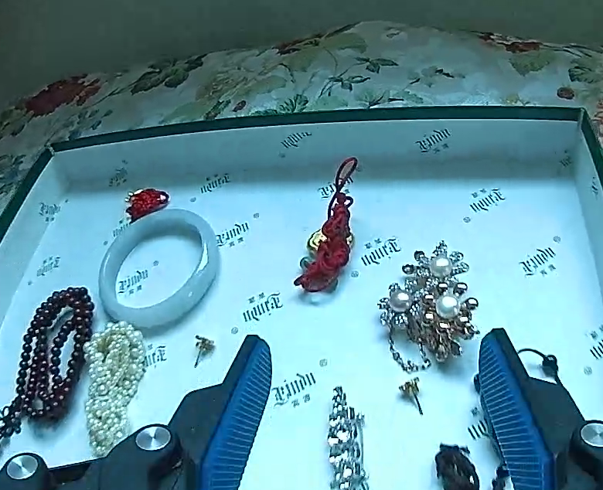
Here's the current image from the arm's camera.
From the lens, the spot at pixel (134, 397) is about 7.9 inches away.
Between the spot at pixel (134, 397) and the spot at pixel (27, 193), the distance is 6.5 inches.
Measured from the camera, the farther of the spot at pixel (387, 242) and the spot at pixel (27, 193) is the spot at pixel (27, 193).
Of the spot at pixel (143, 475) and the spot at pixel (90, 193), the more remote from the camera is the spot at pixel (90, 193).
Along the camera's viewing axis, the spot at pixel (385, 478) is 6.2 inches out.
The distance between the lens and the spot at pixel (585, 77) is 11.4 inches.
